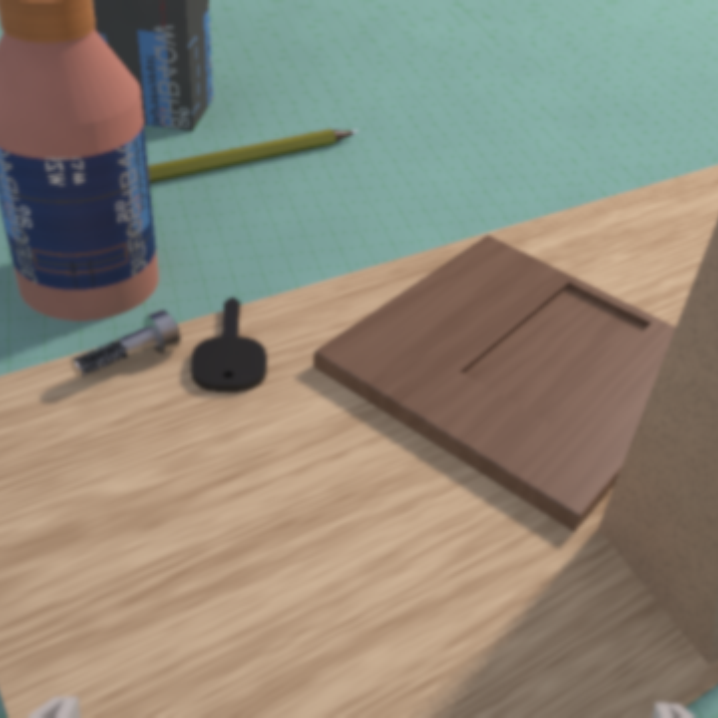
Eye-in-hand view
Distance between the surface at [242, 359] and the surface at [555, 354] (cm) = 12.2
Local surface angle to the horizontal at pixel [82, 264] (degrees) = 90
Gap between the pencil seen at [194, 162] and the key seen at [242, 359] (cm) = 10.4
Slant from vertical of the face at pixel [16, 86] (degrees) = 32
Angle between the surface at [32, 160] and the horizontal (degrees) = 89
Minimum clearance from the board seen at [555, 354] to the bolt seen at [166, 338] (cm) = 5.0
